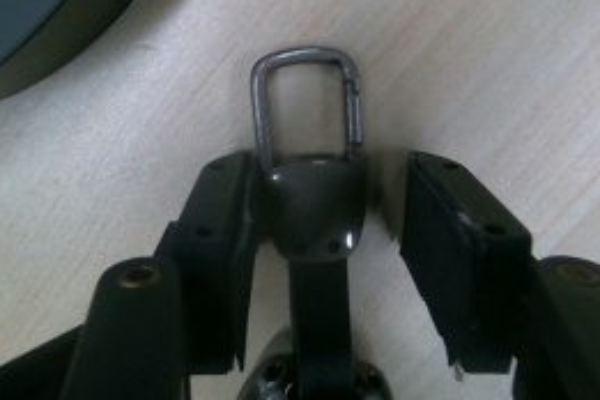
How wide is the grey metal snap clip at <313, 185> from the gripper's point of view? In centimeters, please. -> about 2.1 centimeters
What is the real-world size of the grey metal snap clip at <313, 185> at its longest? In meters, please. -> about 0.041 meters
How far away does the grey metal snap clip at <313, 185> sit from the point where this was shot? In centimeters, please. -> about 8.7 centimeters
